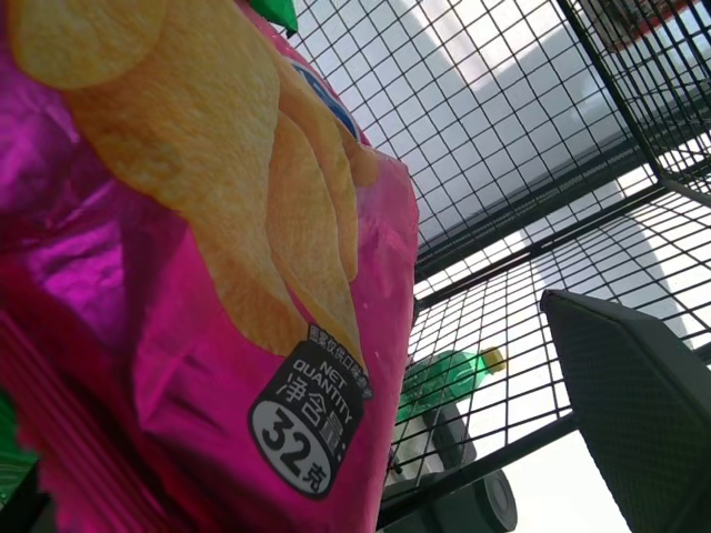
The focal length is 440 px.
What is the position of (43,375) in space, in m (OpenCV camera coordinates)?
(-0.044, 0.016, 0.063)

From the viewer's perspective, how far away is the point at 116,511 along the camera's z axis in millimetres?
58

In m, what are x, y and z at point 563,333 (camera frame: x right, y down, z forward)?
(0.047, 0.015, 0.095)

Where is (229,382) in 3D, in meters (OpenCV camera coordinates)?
(-0.019, 0.019, 0.071)

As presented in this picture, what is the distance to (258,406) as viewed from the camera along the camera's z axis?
0.073 meters

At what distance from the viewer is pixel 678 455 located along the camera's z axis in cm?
6.4

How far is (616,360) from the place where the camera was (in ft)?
0.246

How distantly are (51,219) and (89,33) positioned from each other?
0.117 feet

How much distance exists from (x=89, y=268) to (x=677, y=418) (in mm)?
92

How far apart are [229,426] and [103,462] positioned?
0.018m

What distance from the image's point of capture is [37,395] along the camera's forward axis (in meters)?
0.062

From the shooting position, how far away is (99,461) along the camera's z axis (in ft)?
0.199

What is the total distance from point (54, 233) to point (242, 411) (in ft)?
0.135

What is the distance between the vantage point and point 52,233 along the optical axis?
0.069 meters

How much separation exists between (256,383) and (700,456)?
0.067 m

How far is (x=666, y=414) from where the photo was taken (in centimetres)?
6.5

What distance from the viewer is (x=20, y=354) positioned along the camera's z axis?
0.063 m
